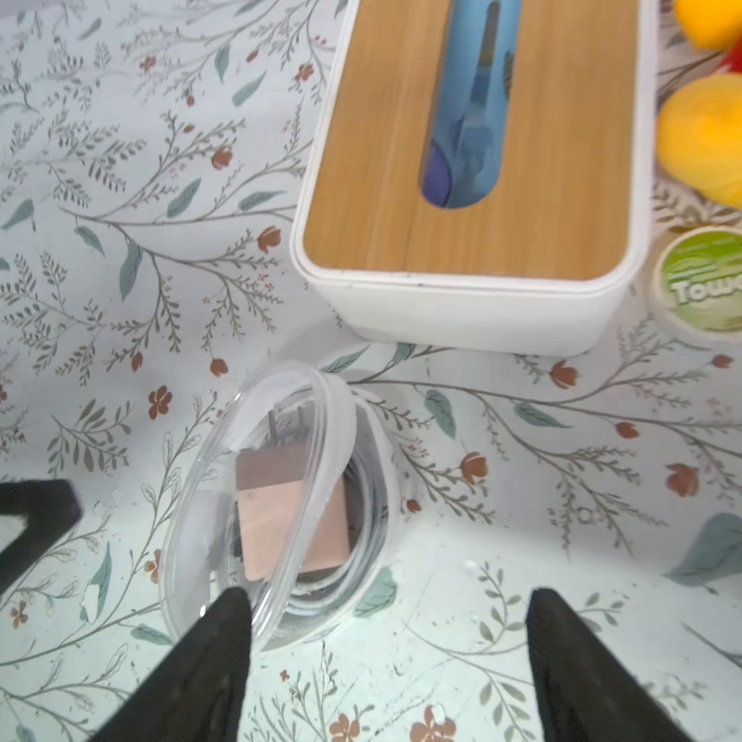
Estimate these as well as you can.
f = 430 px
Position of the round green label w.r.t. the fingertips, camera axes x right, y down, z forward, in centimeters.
(12.8, -8.3, 7.2)
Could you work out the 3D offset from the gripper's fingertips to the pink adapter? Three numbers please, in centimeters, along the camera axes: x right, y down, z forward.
(-3.7, 0.1, 6.3)
